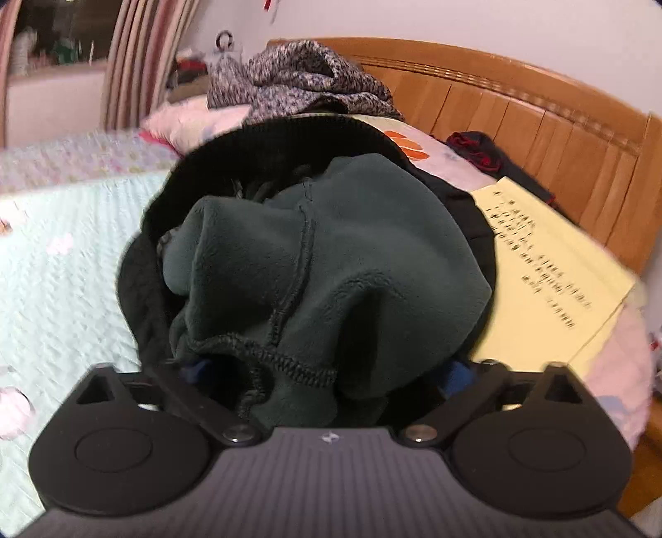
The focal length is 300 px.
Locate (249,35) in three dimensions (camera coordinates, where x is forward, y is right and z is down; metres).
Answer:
(1.619, -0.558, -1.634)

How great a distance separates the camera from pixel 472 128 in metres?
0.721

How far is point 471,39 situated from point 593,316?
40.83 inches

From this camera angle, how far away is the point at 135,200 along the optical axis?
505 mm

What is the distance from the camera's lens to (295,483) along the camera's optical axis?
42 mm

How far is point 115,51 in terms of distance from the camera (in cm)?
130.6

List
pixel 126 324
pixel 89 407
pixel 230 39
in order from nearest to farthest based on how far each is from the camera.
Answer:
pixel 89 407, pixel 126 324, pixel 230 39

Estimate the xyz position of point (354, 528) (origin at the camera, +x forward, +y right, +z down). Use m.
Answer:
(0.033, 0.003, 0.037)

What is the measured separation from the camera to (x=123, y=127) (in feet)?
5.389

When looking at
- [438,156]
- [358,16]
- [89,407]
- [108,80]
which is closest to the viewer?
[89,407]

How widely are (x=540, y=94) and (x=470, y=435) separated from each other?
873 mm

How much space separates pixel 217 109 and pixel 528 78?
844 millimetres

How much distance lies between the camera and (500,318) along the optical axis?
23.6 cm

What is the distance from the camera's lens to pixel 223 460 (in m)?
0.046

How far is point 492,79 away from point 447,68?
0.151 metres

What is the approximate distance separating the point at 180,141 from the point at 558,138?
1.053m

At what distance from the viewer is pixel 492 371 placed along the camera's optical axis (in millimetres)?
78

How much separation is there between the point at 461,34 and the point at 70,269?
1.253 m

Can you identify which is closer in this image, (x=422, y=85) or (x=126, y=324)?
(x=126, y=324)

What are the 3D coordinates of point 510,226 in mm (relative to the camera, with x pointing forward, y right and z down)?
(296, 197, -50)

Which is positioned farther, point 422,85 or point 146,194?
point 422,85

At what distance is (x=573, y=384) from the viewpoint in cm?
6.3

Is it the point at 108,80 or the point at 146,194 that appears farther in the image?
the point at 108,80
